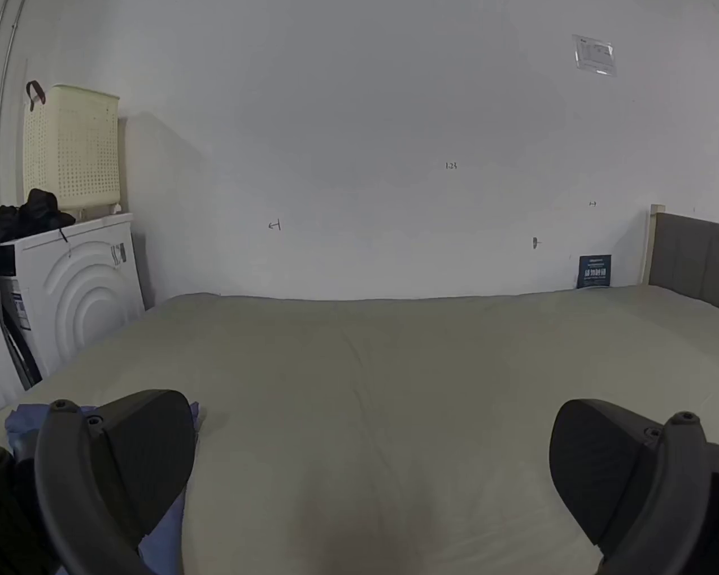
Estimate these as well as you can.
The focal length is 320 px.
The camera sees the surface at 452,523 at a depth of 13.0 inches.
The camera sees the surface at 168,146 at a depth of 42.2 inches.
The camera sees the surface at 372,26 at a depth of 34.9 inches.
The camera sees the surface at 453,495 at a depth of 14.6 inches.
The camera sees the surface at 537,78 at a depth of 35.4 inches.
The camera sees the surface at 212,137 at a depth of 41.5 inches.
